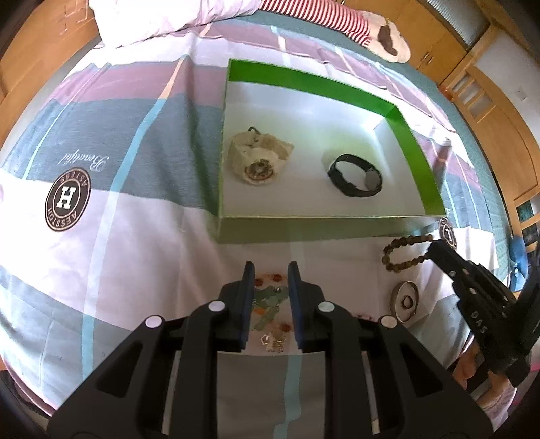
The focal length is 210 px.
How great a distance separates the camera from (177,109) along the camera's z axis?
0.229 metres

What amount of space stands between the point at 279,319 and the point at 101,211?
209 mm

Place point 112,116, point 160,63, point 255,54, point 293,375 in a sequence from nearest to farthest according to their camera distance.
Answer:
point 293,375 < point 112,116 < point 160,63 < point 255,54

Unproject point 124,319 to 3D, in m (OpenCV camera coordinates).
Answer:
(-0.131, 0.094, 0.135)

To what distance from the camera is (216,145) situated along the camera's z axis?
0.226 meters

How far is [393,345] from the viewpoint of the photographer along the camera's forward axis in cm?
5.1

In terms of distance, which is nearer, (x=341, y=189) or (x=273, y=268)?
(x=273, y=268)

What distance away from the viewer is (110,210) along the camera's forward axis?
0.546 ft

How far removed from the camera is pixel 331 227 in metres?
0.168

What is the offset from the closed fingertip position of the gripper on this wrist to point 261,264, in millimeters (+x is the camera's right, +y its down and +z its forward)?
(-7, 11, 60)

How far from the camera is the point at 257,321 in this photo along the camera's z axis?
0.556 feet

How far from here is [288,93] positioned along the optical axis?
25.0cm

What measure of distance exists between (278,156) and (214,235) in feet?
0.348

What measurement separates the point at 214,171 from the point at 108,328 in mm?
195

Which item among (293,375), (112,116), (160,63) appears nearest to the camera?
(293,375)

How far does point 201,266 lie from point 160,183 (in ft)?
0.313

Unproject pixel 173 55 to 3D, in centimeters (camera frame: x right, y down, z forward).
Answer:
(-18.6, -31.0, 28.1)

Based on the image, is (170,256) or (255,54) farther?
(255,54)

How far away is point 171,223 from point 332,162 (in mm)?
210

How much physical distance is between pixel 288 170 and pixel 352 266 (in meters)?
0.133

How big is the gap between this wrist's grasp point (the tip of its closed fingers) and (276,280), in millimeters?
64

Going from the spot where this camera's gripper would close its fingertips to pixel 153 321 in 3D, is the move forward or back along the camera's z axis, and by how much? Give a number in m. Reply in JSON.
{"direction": "back", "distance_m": 0.065}

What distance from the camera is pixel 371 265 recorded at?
0.221 m

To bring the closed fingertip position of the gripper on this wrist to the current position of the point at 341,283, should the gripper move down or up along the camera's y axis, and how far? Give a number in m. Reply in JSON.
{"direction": "down", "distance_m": 0.038}

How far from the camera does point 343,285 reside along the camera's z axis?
20.3 centimetres

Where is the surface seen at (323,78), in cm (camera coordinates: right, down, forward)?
(7.1, -18.2, 22.8)

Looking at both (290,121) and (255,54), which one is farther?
(255,54)
